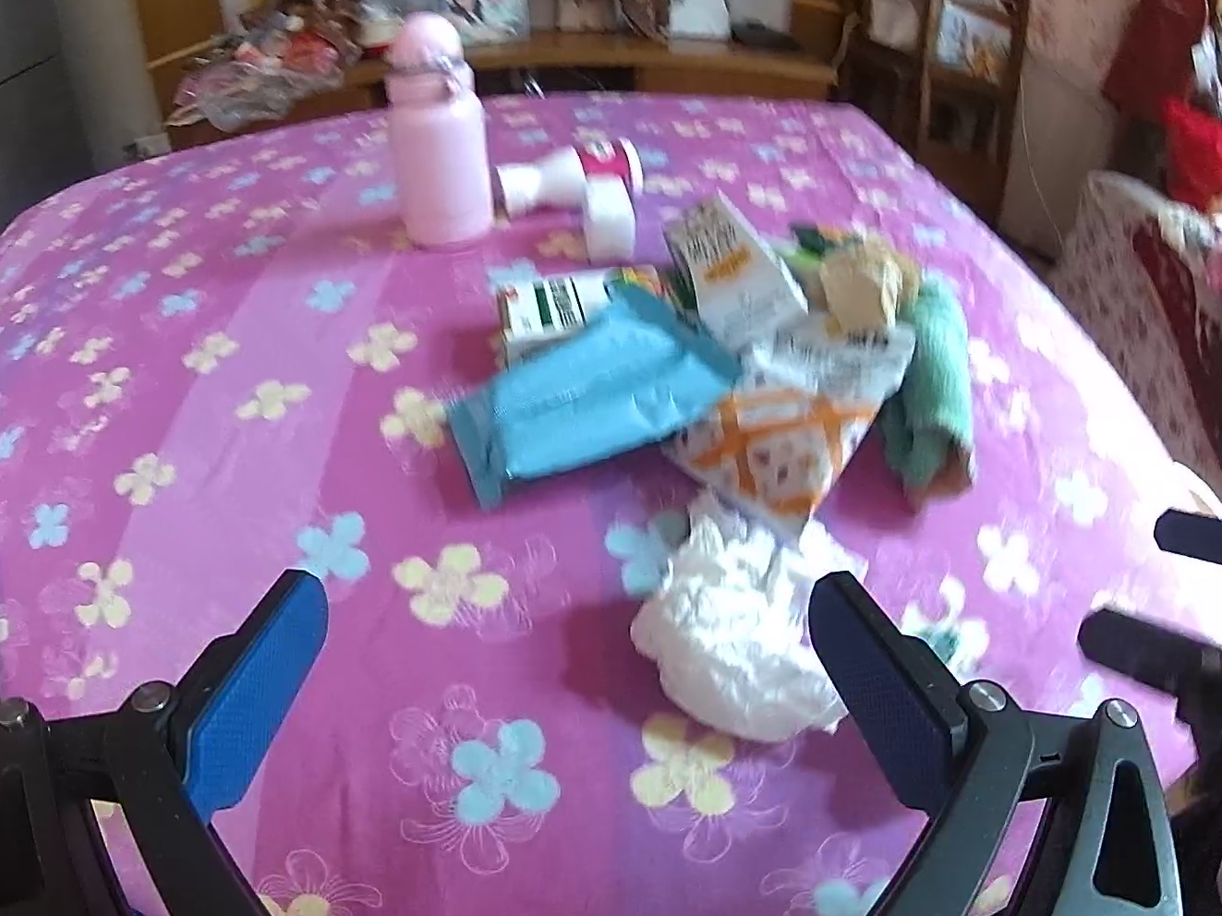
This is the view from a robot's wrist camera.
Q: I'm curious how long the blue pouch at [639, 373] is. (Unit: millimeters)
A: 121 mm
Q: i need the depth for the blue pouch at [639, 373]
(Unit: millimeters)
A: 240 mm
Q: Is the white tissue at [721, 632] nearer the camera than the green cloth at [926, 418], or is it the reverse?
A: the white tissue
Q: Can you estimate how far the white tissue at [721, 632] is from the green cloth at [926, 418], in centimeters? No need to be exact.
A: 14 cm
